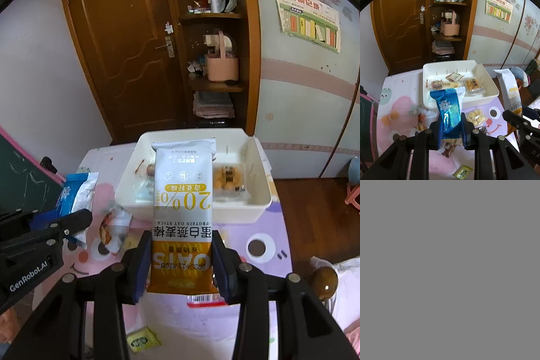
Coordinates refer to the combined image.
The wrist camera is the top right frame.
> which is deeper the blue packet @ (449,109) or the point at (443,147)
point at (443,147)
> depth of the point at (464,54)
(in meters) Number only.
0.883
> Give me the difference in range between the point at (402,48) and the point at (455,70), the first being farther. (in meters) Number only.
0.678
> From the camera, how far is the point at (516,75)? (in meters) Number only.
1.159
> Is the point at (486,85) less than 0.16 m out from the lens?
Nope
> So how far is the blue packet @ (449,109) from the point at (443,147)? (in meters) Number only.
0.237
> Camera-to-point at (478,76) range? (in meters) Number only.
0.475
